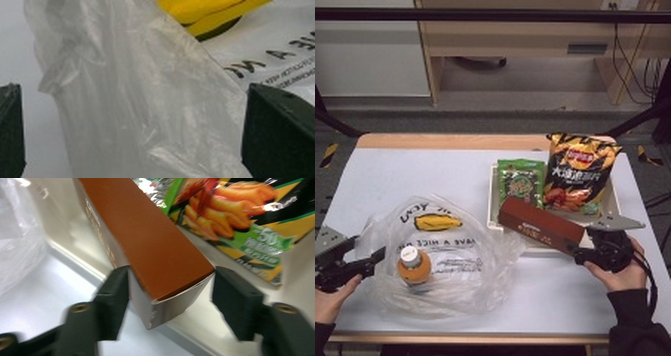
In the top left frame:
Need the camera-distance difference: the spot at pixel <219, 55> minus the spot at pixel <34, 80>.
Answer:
35 mm.
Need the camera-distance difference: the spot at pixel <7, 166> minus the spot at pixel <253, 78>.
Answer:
-147 mm.
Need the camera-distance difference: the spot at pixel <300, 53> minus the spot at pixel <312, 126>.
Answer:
169 mm.
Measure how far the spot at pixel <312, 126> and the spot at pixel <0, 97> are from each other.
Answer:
71 mm.
